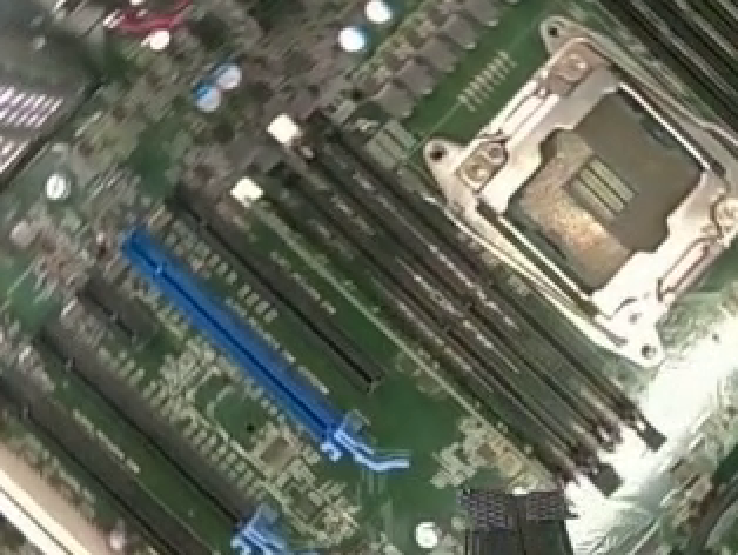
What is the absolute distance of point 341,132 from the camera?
29.8 cm

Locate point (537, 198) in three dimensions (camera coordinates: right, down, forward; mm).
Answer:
(55, -26, 298)

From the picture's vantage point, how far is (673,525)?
12.00 inches

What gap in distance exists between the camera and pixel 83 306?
30.9cm

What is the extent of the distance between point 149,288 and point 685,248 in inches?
6.93

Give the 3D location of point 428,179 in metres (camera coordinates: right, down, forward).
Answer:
(0.020, -0.032, 0.303)

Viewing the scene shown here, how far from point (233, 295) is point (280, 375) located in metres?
0.032

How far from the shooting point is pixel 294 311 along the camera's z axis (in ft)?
0.988

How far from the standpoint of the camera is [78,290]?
12.24 inches

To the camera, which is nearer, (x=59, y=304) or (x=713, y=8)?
(x=713, y=8)

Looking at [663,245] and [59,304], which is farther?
[59,304]

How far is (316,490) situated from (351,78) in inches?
5.33

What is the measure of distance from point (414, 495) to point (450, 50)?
146mm

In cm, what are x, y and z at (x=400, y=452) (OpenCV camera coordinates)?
(1.1, 5.7, 31.0)

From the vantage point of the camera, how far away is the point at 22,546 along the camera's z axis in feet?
1.062

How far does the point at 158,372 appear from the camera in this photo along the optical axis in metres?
0.317

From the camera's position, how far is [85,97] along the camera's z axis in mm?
310

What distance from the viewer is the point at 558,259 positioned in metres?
0.300

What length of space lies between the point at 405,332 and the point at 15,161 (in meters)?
0.137

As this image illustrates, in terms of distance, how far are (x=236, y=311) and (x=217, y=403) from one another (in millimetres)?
31

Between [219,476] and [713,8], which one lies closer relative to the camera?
[713,8]
